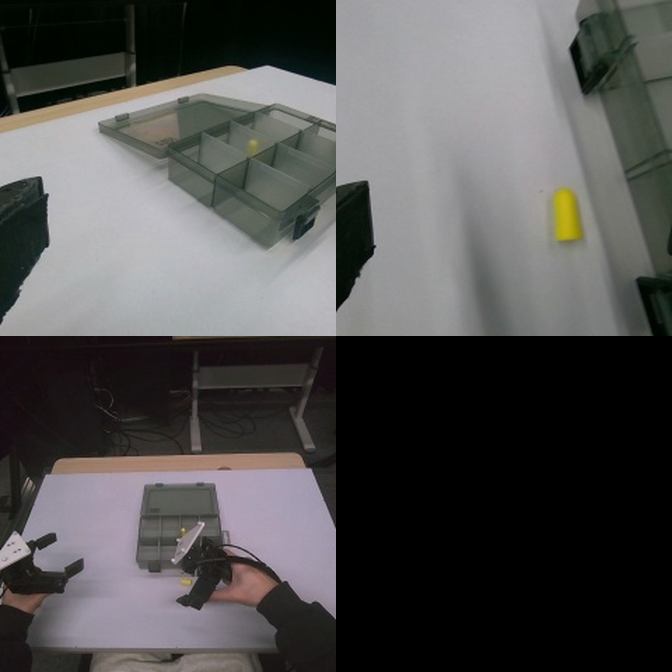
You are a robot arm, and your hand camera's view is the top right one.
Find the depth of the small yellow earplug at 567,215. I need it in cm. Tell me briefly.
Close to 13.9 cm.
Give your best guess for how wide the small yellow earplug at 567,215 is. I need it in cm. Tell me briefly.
Something like 1.1 cm.
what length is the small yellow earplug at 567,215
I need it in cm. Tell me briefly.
Around 2.4 cm long.
